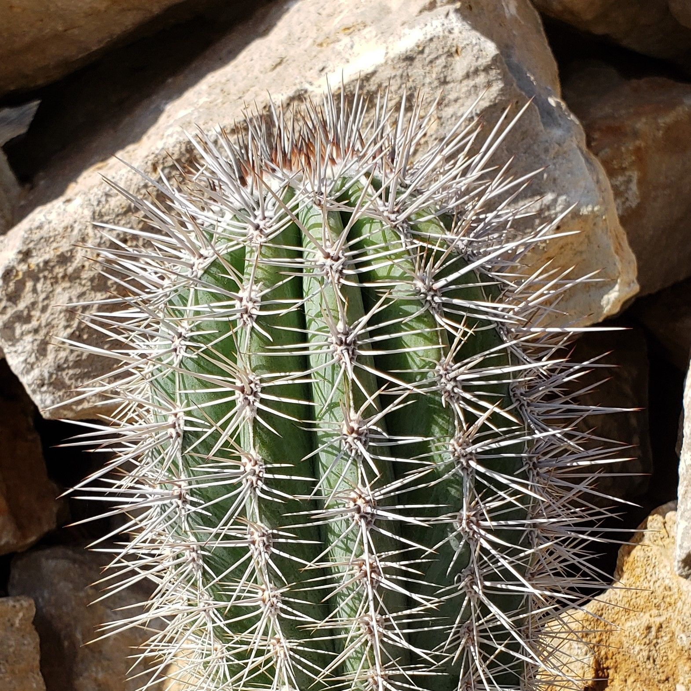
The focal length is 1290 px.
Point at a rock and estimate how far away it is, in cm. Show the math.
Position in the image: (618, 394)
Endpoints: (609, 321), (626, 499)
Apparent span = √((626 - 609)² + (499 - 321)²) = 179 px
Real span ≈ 9.0 cm
Distance = focal length × real span / apparent span = 1290 × 9.0 / 179 = 64.9 cm
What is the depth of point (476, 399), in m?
0.425
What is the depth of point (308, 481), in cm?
42.6
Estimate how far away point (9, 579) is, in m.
0.650
